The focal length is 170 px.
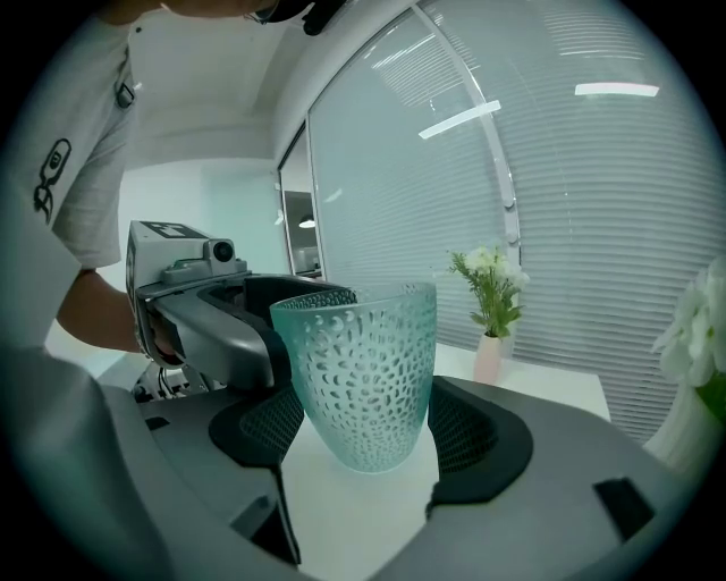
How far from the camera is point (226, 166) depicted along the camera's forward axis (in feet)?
4.351

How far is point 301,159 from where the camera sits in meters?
1.477

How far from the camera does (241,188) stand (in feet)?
4.839

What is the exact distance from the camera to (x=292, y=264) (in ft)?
6.288

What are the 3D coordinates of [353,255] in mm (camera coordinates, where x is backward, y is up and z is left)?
(-932, 194, 62)

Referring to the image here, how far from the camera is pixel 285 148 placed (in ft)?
4.428

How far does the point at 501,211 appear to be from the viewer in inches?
15.18

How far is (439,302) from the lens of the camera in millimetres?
610

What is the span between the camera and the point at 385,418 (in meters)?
0.065

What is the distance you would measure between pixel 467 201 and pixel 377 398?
1.959 feet

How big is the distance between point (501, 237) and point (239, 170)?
7.778 ft

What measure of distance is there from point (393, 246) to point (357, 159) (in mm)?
498

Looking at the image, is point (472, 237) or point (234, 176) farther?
point (234, 176)

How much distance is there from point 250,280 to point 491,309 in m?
0.394

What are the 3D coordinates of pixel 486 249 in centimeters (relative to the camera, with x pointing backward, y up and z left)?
(-28.6, 8.1, -23.4)

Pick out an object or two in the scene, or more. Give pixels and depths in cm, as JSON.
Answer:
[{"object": "small pink vase", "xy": [487, 356], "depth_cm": 29.0}]

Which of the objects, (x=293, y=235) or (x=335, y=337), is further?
(x=293, y=235)

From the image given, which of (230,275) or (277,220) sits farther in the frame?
(277,220)
